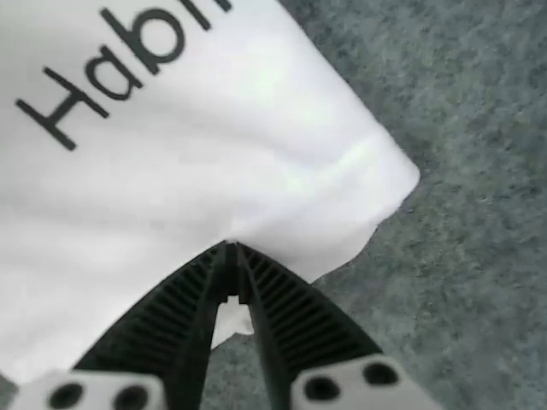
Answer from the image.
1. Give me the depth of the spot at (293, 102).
121 millimetres
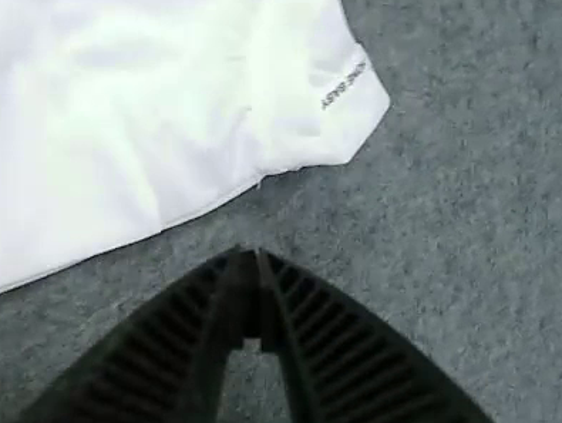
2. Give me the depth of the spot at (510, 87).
355 millimetres
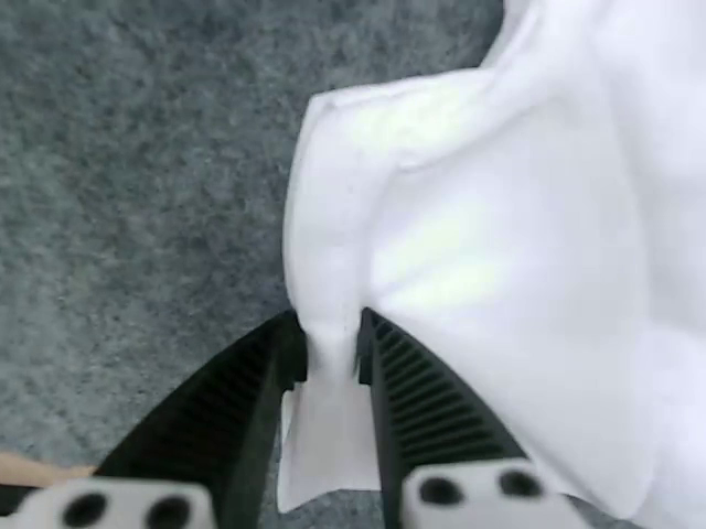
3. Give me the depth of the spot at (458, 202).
113 millimetres
